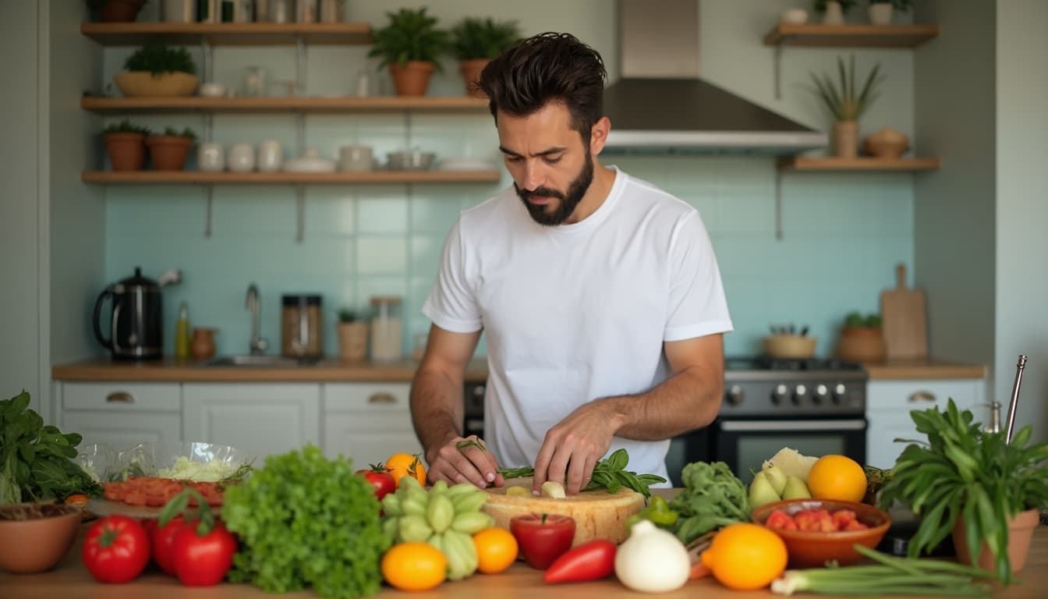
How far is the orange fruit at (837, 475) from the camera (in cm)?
155.7
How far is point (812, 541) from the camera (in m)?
1.34
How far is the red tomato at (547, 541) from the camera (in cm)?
139.9
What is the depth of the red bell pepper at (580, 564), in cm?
134.0
